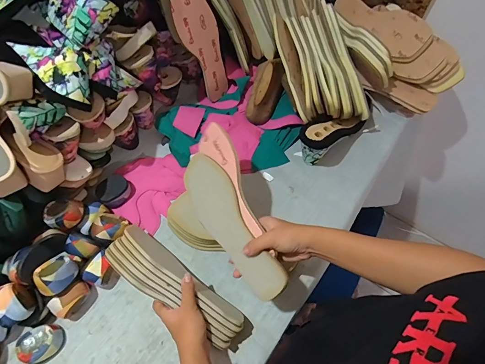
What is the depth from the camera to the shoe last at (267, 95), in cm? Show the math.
Opposite edges: (277, 58), (257, 125)
Real span parallel to the image plane ~ 15.5 cm
Span in pixels = sqrt((277 - 257)**2 + (125 - 58)**2) = 70 px
Focal length ~ 320 px
Depth = focal length * real span / span in pixels = 320 * 15.5 / 70 = 70.9 cm
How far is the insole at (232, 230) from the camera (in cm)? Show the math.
Opposite edges: (191, 158), (275, 297)
Real span parallel to the image plane ~ 24.8 cm
Span in pixels = sqrt((275 - 191)**2 + (297 - 158)**2) = 162 px
Depth = focal length * real span / span in pixels = 320 * 24.8 / 162 = 49.0 cm
